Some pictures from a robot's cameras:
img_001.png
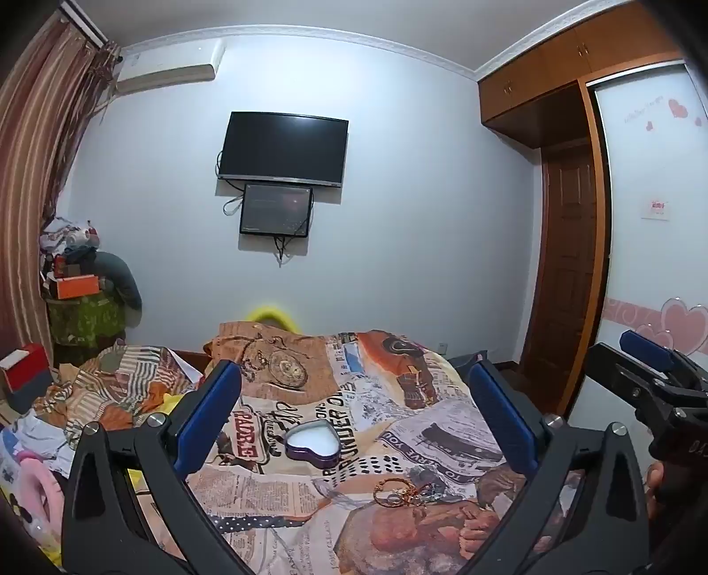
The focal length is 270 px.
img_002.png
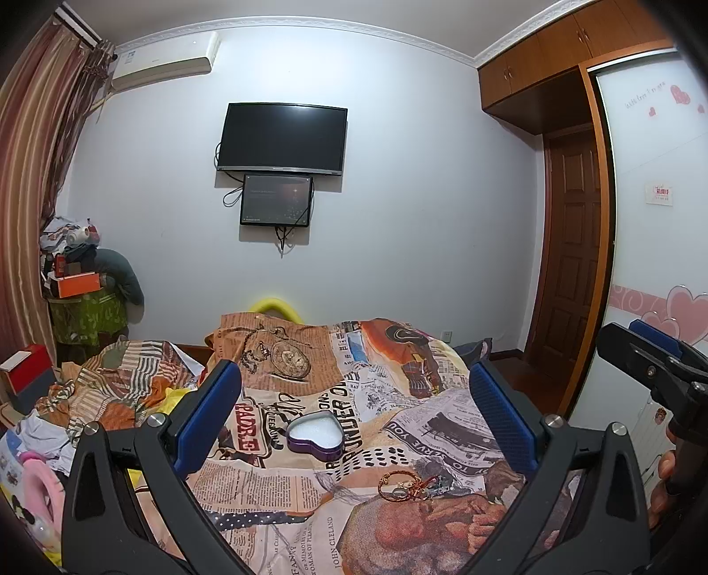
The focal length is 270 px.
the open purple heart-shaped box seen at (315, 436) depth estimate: 1.3 feet
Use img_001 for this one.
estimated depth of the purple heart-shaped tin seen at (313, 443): 1.4 feet
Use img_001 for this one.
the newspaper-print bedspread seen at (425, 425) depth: 1.6 feet
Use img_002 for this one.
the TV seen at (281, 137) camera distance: 4.4 feet
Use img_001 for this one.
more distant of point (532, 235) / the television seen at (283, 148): point (532, 235)
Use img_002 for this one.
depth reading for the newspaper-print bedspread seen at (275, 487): 1.0 feet
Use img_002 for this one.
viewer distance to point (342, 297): 5.5 feet
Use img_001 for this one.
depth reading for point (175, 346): 4.8 feet
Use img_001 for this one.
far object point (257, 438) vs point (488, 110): point (488, 110)
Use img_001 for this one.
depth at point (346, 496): 0.9 feet
